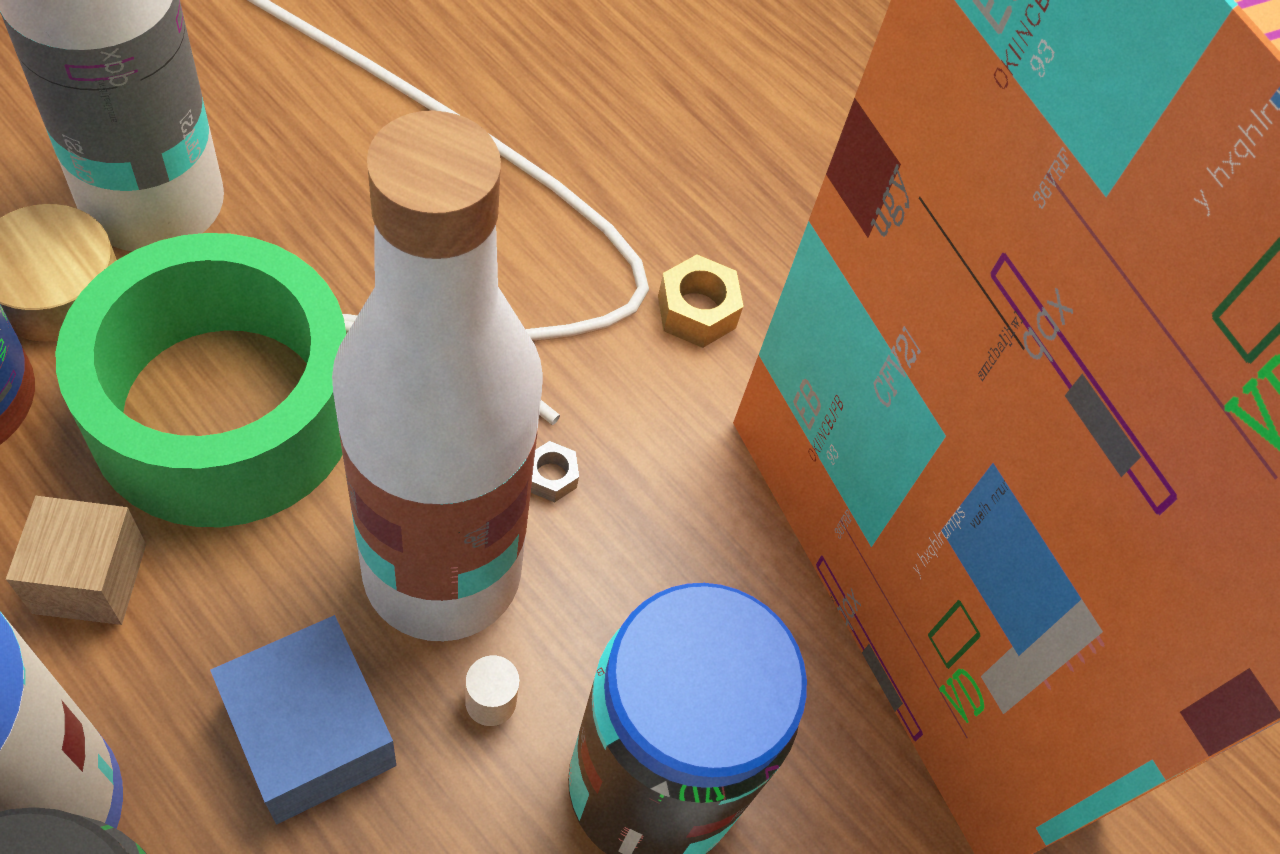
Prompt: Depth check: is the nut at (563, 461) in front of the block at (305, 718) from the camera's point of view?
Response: no

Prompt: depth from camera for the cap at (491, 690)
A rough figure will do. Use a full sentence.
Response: Relative to the camera, the cap at (491, 690) sits at a depth of 0.45 meters.

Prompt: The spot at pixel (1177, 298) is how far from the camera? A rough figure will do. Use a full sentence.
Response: The spot at pixel (1177, 298) sits 0.29 meters from the camera.

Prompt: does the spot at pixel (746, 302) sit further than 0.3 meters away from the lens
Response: yes

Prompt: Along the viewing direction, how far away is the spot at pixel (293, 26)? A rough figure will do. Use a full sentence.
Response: The distance between the lens and the spot at pixel (293, 26) is 0.62 meters.

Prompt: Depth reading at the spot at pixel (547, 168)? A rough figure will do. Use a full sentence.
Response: By my estimate, the spot at pixel (547, 168) is 0.60 meters from the camera.

